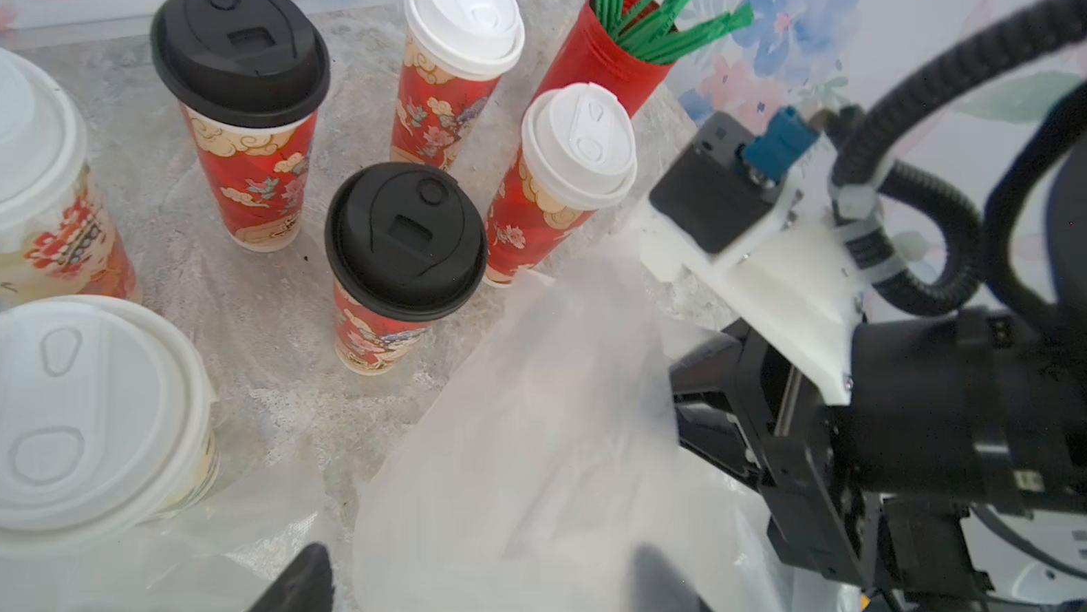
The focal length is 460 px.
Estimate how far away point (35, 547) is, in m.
0.153
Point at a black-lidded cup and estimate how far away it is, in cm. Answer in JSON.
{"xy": [243, 58], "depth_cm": 23.6}
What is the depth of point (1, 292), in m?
0.244
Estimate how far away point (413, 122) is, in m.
0.386
